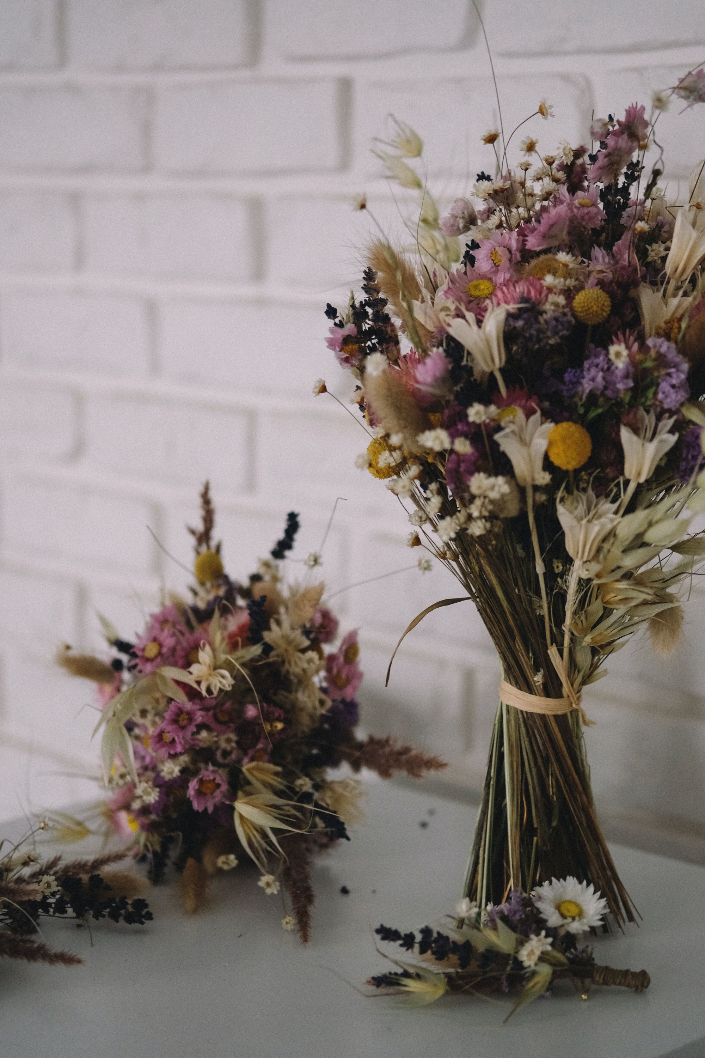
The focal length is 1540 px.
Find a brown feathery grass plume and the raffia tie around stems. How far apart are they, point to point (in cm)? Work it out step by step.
Brown feathery grass plume: pixel (299, 880), depth ≈ 72.5 cm
Raffia tie around stems: pixel (540, 703), depth ≈ 66.1 cm
Difference in the image plane ≈ 13.9 cm
Depth difference = 72.5 - 66.1 = 6.4 cm
Total distance = √(difference in the image plane² + depth difference²) = √(13.9² + 6.4²) = 15.3 cm
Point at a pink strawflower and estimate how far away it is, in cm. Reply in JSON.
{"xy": [344, 669], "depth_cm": 80.5}
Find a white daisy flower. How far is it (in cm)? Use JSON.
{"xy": [570, 904], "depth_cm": 65.4}
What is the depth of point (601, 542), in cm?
61.3
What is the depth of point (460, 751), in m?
0.884
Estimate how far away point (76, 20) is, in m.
0.959
